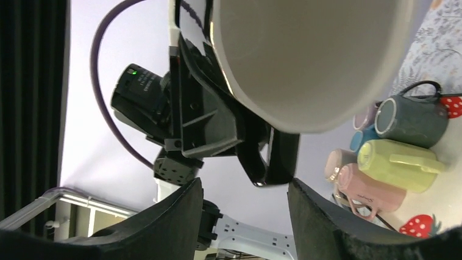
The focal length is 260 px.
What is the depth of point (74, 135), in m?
0.858
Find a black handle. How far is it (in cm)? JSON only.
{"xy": [271, 173], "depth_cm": 12.0}
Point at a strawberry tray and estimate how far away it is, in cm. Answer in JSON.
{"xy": [440, 209], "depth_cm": 41.9}
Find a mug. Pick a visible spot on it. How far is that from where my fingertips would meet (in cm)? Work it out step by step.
Where the fingertips would meet: at (244, 181), depth ≈ 14.9 cm
Mug: at (379, 196), depth ≈ 51.6 cm
Ahead = object depth - fingertip depth = 51.6 - 14.9 = 36.7 cm
Right of the fingertips ≈ 26.3 cm
Down from the fingertips ≈ 7.5 cm
Distance = √(ahead² + right² + down²) = √(36.7² + 26.3² + 7.5²) = 45.8 cm
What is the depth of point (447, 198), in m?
0.413
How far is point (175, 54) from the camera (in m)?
0.219
